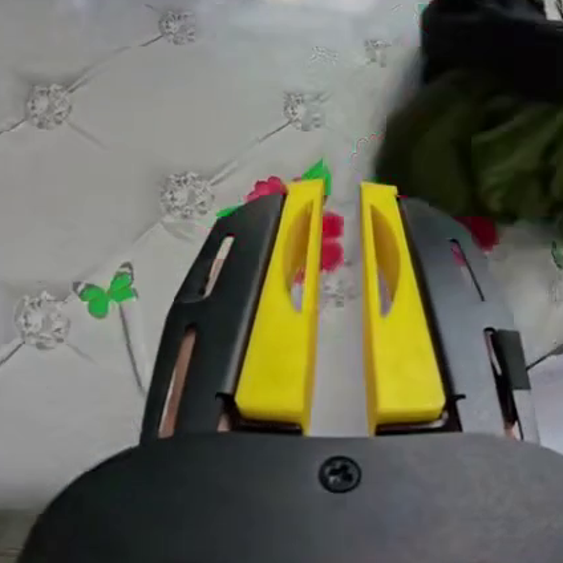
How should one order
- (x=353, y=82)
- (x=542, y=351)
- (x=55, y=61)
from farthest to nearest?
1. (x=542, y=351)
2. (x=353, y=82)
3. (x=55, y=61)

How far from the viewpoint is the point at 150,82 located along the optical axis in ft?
0.892

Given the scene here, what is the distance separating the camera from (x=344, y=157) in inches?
12.99

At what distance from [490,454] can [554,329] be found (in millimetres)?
509

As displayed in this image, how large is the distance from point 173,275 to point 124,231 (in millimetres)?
48

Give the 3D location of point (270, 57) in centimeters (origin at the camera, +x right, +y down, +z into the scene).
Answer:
(-1.7, -20.7, 31.0)

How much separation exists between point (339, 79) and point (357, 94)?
2.6cm

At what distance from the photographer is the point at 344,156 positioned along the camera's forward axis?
0.330 m

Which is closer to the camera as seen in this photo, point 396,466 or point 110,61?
point 396,466

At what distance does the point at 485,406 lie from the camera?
6.5 cm

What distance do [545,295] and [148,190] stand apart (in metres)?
0.481

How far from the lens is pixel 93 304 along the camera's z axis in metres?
0.254

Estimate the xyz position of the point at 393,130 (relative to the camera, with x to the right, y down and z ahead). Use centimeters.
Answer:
(11.2, -15.0, 34.3)

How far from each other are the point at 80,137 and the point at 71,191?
0.141 feet

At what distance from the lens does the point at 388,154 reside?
34.6 cm

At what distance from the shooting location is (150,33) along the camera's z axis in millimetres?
271

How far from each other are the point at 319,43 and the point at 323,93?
6.3 cm

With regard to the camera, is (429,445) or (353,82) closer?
(429,445)

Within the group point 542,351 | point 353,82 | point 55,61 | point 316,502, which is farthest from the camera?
point 542,351

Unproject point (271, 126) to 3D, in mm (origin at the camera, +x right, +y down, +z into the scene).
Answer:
(-11, -133, 307)

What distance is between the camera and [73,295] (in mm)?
249

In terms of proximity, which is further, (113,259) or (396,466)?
(113,259)

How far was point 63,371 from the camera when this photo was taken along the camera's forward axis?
0.797ft
